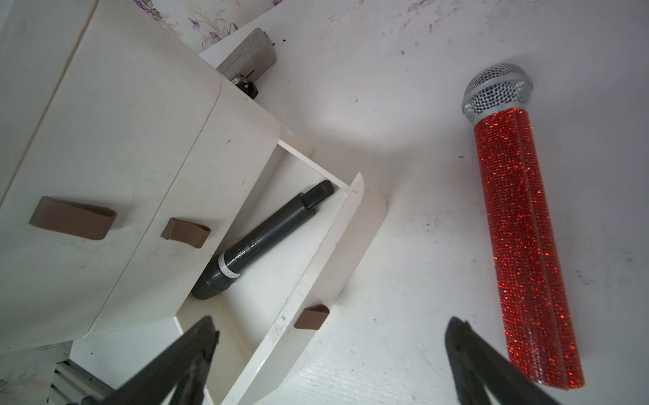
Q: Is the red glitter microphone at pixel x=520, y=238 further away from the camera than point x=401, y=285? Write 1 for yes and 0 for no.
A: 0
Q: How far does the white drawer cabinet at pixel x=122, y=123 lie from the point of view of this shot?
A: Looks like 15.6cm.
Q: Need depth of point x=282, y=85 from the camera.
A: Maybe 39.0cm.
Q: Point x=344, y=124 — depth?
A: I'd estimate 31.0cm.
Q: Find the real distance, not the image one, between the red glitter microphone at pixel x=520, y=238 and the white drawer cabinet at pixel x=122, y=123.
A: Approximately 29.3cm.
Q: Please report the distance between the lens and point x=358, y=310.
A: Somewhere near 24.8cm.
